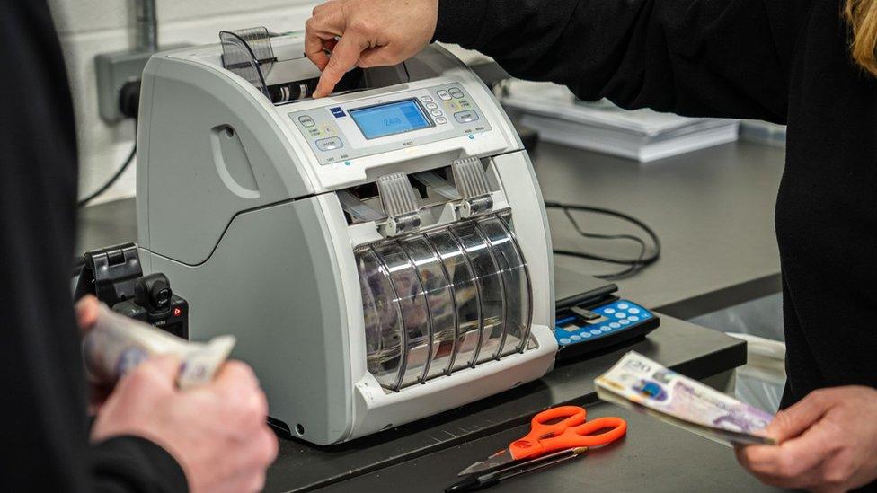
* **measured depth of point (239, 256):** 1.39 m
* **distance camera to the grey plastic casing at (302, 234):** 1.33 m
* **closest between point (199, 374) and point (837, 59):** point (199, 374)
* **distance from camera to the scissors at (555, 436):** 1.40 m
